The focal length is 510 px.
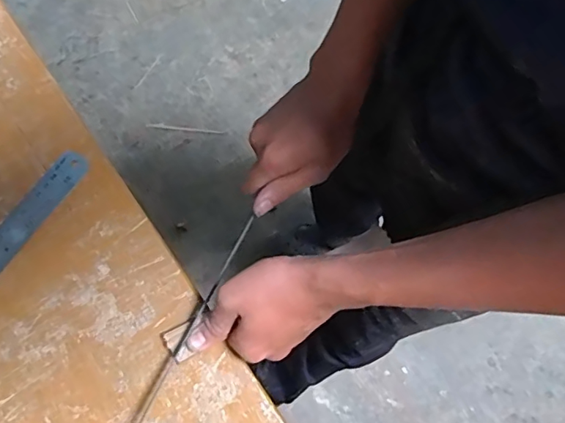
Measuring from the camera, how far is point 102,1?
4.527ft

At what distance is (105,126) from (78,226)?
36.76 inches

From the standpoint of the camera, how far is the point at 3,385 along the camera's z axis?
0.391m

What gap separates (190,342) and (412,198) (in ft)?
0.954

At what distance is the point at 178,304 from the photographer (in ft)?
1.388

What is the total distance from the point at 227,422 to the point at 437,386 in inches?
37.26

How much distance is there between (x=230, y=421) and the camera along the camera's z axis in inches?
15.91

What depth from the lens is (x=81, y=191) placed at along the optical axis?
1.437 feet

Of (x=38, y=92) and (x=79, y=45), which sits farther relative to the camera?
(x=79, y=45)

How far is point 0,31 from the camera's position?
471 millimetres

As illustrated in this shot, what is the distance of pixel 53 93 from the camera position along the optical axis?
458mm

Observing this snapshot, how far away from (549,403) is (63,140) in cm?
122.5

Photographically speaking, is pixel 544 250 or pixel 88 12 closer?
pixel 544 250

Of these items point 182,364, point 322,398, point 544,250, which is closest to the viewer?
point 544,250

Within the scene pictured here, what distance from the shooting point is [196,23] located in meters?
1.384

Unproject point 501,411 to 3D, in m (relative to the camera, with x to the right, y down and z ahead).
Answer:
(0.497, 0.459, 1.219)

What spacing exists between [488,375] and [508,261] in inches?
41.83

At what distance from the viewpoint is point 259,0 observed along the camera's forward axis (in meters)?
1.419

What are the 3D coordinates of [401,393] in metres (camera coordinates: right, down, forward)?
(0.273, 0.423, 1.212)

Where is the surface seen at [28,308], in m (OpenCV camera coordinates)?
(-0.214, 0.082, 0.407)

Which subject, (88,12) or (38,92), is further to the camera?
(88,12)

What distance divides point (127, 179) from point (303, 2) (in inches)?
27.49

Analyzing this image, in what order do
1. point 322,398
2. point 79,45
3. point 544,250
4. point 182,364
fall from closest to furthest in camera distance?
point 544,250 → point 182,364 → point 322,398 → point 79,45
